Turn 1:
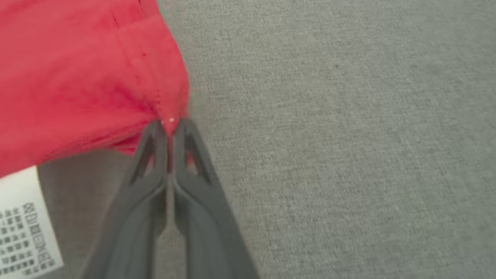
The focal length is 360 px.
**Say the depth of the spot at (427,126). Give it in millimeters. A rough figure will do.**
192 millimeters

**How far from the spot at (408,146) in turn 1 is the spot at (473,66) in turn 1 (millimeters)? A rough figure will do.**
77 millimeters

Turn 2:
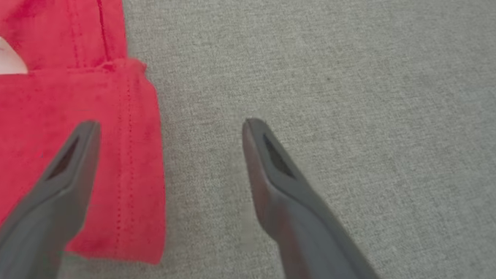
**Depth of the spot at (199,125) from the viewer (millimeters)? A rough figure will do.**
168 millimeters

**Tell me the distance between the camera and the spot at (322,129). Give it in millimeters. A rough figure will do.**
179 millimeters

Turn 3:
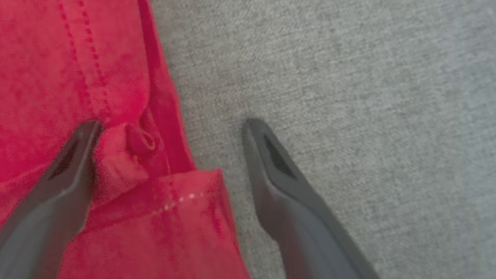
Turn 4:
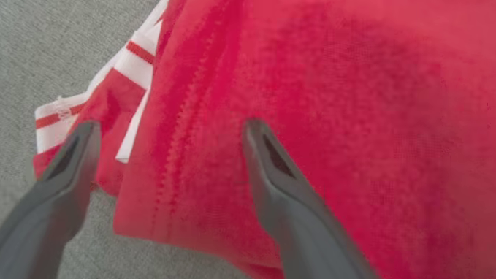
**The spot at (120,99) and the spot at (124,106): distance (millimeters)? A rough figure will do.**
3 millimeters

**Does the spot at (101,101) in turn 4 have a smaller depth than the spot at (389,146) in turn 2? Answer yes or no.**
Yes

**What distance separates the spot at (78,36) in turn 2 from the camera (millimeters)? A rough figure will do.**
172 millimeters

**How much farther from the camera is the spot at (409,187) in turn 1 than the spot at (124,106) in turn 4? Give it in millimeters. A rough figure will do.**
37 millimeters

